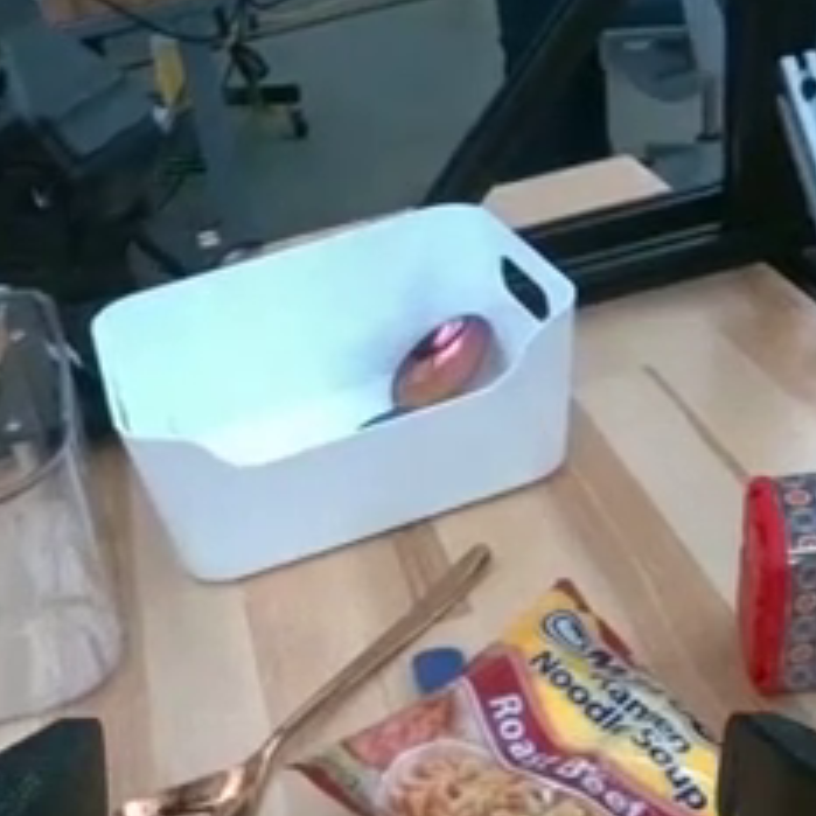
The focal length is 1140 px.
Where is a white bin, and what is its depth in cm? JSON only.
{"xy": [341, 400], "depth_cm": 58.1}
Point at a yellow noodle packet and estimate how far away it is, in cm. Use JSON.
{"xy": [544, 800], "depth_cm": 30.9}
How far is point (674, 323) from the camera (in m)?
0.60
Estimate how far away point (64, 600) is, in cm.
49.8
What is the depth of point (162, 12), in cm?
171.4
